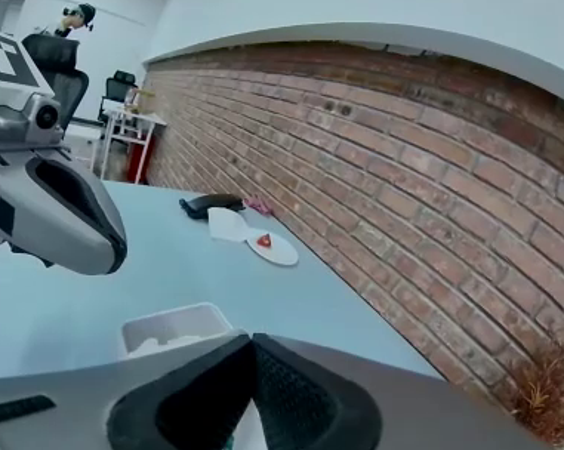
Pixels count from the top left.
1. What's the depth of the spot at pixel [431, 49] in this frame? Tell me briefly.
The camera sees the spot at pixel [431, 49] at a depth of 17.2 inches.
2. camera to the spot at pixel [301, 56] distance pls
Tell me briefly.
From the lens, the spot at pixel [301, 56] is about 31.1 inches away.
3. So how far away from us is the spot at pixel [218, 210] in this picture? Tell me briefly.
The spot at pixel [218, 210] has a depth from the camera of 21.1 inches.
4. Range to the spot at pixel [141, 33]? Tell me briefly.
The depth of the spot at pixel [141, 33] is 102.1 inches.
